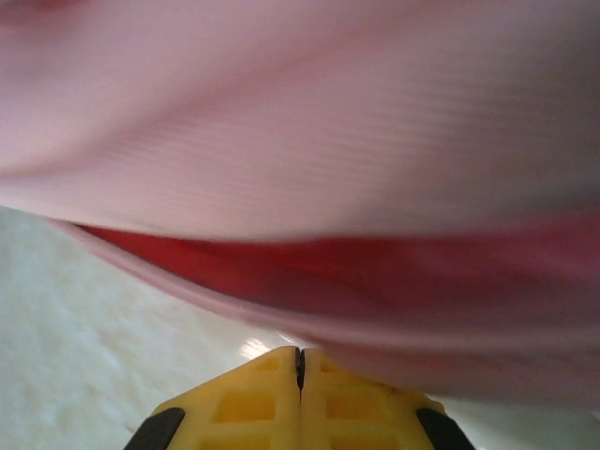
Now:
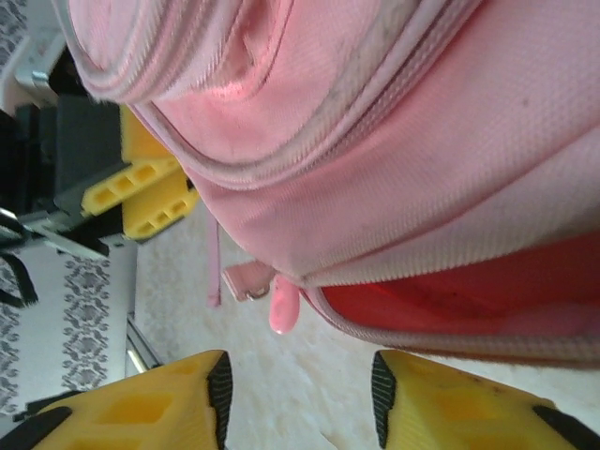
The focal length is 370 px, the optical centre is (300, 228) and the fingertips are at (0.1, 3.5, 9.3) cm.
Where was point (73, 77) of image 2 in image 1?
out of view
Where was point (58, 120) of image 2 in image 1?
out of view
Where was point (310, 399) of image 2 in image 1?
[115, 387]
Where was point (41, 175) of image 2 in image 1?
out of view
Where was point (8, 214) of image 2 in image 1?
out of view
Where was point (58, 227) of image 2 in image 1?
out of view
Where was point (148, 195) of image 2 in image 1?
out of view
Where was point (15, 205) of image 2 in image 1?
out of view
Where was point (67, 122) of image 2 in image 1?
out of view
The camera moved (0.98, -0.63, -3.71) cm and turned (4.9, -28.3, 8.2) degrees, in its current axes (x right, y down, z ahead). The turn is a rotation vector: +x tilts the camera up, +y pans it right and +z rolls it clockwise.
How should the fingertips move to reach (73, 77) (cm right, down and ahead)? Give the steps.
Same point in image 1: out of view, so can't triangulate
Estimated depth ≈ 22.6 cm
Right of the camera ≈ -14.0 cm
Down from the camera ≈ -9.4 cm
From the fingertips = (right, down, depth) − fingertips = (-14.0, -9.4, 22.6) − (0.1, 3.5, 9.3) = (-14.1, -12.9, 13.3) cm
If I closed now, would that point be between the fingertips? no
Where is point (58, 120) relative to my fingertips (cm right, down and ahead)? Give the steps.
Same point in image 1: out of view, so can't triangulate
Estimated depth ≈ 17.8 cm
Right of the camera ≈ -11.8 cm
Down from the camera ≈ -5.3 cm
From the fingertips = (right, down, depth) − fingertips = (-11.8, -5.3, 17.8) − (0.1, 3.5, 9.3) = (-11.9, -8.8, 8.5) cm
If I closed now, would that point be between the fingertips? no
